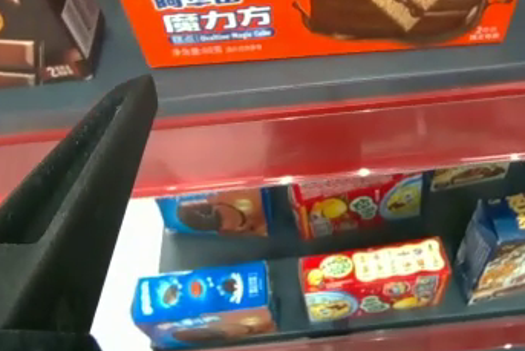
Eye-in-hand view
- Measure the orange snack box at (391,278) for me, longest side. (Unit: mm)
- approximately 122 millimeters
